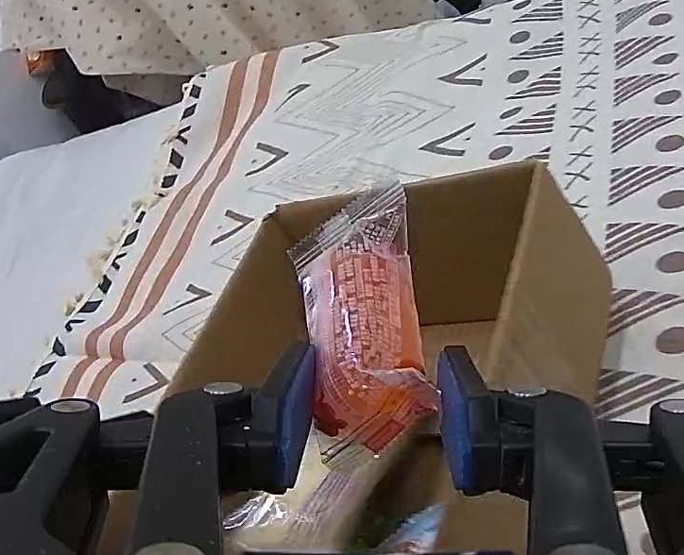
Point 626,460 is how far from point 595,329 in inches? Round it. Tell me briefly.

About 8 inches, straight-line.

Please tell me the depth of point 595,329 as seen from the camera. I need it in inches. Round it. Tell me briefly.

11 inches.

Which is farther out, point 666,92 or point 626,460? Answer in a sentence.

Point 666,92 lies farther out.

